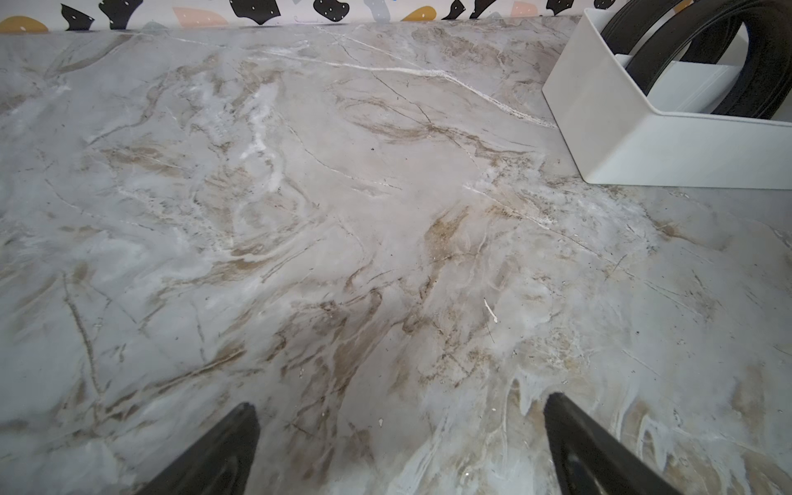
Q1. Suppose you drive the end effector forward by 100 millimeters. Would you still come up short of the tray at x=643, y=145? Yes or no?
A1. Yes.

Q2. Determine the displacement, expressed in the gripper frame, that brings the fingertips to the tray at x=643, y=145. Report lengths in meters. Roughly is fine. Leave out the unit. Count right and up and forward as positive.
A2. 0.23, 0.06, 0.20

